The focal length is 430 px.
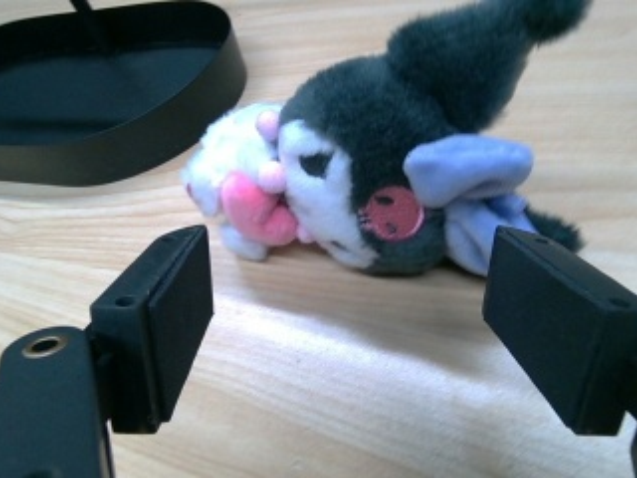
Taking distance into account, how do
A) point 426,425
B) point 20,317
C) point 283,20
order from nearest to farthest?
1. point 426,425
2. point 20,317
3. point 283,20

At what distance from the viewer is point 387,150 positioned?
0.403 feet

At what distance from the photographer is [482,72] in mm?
108

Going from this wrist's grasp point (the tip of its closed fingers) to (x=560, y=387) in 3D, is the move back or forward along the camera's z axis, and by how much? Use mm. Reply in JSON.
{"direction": "back", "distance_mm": 37}

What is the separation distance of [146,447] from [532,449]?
11.5 centimetres

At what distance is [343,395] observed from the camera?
13.5 centimetres

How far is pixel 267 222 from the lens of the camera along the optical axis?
0.156 metres

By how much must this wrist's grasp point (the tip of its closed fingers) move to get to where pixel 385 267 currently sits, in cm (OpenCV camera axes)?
(1.6, 0.4, 3.9)

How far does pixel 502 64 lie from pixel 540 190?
0.077 meters

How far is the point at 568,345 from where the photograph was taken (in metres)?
0.074

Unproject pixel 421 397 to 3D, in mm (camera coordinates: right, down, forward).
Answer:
(31, 47, 129)

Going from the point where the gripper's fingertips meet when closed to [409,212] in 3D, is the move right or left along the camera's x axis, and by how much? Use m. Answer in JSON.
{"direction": "right", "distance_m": 0.020}

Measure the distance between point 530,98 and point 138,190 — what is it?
7.83 inches

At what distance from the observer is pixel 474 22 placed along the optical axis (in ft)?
0.341

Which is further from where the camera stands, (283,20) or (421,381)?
(283,20)

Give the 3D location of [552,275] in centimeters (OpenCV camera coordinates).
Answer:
(4.2, 0.7, 7.8)

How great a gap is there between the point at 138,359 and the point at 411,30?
0.100 m

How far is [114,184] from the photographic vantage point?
23.4 cm

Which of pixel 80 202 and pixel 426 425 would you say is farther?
pixel 80 202

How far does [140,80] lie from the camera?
0.989ft

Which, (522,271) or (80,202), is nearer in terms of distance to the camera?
(522,271)

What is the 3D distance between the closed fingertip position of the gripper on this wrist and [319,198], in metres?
0.031

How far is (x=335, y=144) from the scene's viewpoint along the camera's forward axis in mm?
125

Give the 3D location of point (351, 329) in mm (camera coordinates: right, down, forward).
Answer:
(11, 31, 148)

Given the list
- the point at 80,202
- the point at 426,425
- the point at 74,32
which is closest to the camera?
the point at 426,425

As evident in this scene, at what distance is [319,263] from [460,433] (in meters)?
0.077

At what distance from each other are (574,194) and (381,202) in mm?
83
